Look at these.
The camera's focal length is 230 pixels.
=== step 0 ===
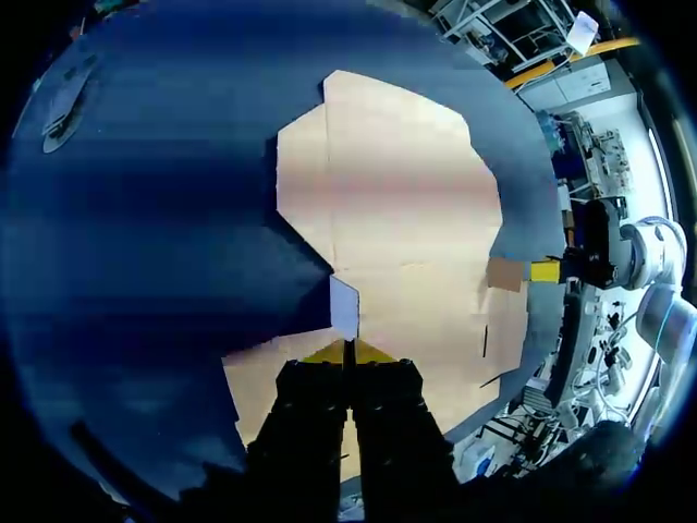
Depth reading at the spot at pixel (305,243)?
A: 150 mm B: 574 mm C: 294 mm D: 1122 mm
A: 150 mm
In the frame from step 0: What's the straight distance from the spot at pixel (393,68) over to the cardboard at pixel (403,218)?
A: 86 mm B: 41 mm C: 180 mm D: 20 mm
C: 180 mm
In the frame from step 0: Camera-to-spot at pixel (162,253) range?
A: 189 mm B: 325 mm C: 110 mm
C: 110 mm
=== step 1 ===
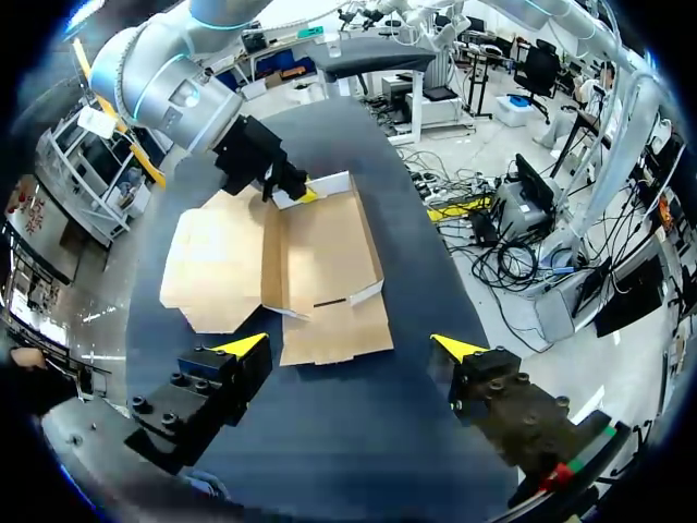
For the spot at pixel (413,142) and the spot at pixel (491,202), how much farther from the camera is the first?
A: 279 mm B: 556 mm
B: 556 mm
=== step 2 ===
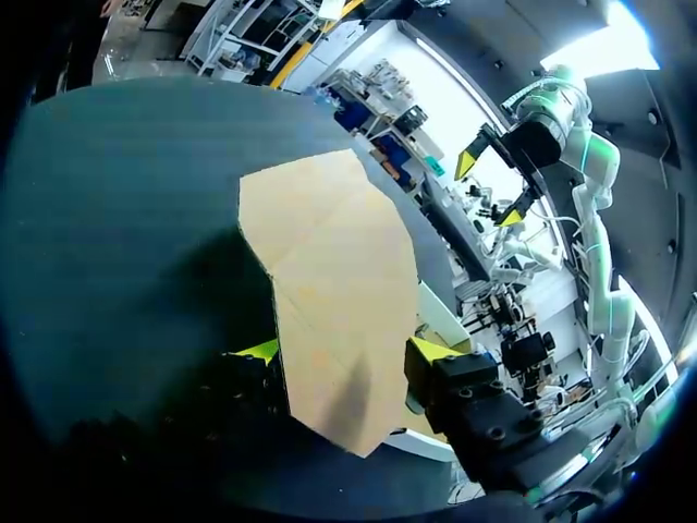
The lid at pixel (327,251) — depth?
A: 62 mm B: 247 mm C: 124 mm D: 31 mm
C: 124 mm
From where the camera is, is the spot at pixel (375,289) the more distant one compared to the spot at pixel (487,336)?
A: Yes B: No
B: No
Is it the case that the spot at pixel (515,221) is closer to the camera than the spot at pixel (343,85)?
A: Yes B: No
A: Yes
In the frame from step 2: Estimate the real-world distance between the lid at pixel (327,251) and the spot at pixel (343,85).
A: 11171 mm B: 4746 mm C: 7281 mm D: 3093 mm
B: 4746 mm
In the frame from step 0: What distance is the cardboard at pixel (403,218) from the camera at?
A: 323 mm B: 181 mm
B: 181 mm
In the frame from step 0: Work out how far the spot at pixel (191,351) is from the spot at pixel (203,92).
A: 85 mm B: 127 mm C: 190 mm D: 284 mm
C: 190 mm
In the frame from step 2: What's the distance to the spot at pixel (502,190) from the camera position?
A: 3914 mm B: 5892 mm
A: 3914 mm
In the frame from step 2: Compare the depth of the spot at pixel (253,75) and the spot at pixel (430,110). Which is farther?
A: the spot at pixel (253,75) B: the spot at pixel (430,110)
B: the spot at pixel (430,110)
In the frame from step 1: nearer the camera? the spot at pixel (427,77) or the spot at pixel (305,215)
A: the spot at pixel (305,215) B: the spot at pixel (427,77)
A: the spot at pixel (305,215)
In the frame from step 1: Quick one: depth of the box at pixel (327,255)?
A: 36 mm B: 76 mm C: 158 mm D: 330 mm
D: 330 mm
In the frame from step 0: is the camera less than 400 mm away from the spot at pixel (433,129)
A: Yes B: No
A: Yes
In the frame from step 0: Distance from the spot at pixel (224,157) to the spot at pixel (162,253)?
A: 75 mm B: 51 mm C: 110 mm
A: 75 mm
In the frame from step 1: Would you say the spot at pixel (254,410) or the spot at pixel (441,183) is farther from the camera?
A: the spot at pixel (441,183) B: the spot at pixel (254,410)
A: the spot at pixel (441,183)
